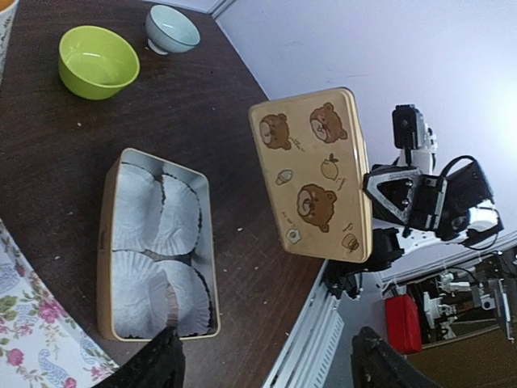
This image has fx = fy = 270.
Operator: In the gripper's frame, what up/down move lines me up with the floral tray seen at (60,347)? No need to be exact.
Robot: down: 10 centimeters
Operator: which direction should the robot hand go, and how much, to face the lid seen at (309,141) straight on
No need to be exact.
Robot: right: 4 centimeters, up: 3 centimeters
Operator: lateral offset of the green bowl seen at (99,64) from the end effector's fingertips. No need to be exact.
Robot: left: 23 centimeters
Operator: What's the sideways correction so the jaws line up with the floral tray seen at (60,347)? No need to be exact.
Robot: left: 18 centimeters
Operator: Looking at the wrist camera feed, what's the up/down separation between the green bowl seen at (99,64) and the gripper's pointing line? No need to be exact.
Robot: up: 14 centimeters
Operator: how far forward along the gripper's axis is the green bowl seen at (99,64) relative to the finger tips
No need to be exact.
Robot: 28 centimeters
